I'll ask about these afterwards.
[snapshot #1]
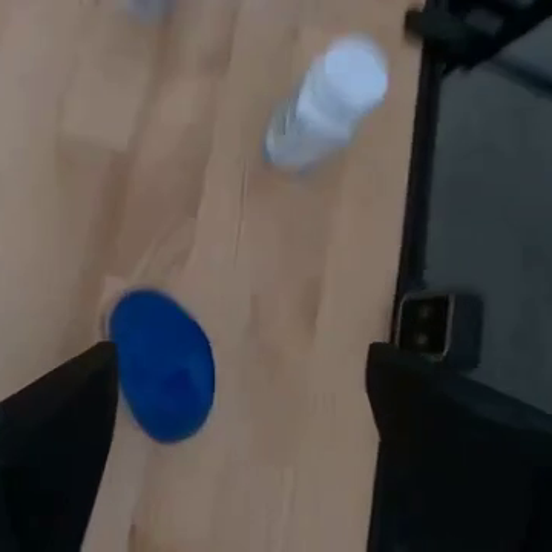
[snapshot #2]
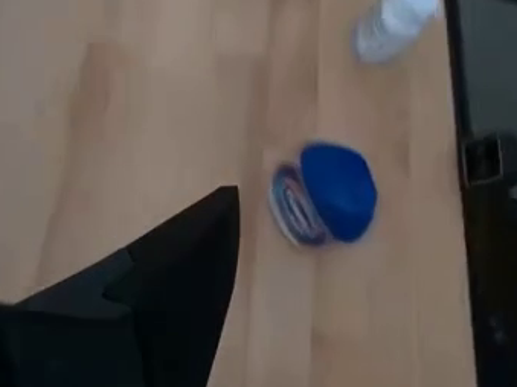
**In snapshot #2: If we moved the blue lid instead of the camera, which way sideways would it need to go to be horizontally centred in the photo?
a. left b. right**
a

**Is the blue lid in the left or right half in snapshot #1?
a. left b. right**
a

